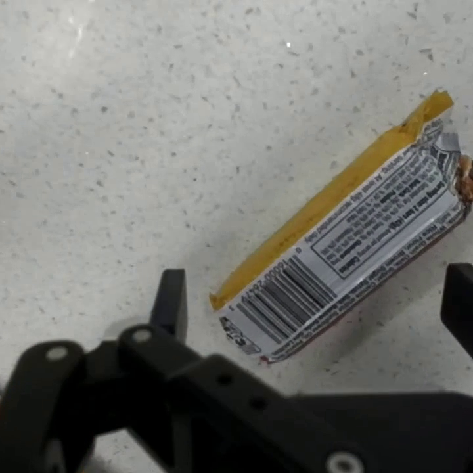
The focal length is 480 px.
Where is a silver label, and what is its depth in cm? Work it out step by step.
Position in the image: (346, 230)
Endpoints: (245, 351), (459, 157)
Size in the image = √((459 − 245)² + (351 − 157)²) = 289 px
Physical size ≈ 11.2 cm
Depth = focal length × physical size ÷ size in the image = 480 × 11.2 ÷ 289 = 18.6 cm
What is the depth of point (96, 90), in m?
0.190
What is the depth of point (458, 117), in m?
0.192
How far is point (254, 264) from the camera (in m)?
0.203
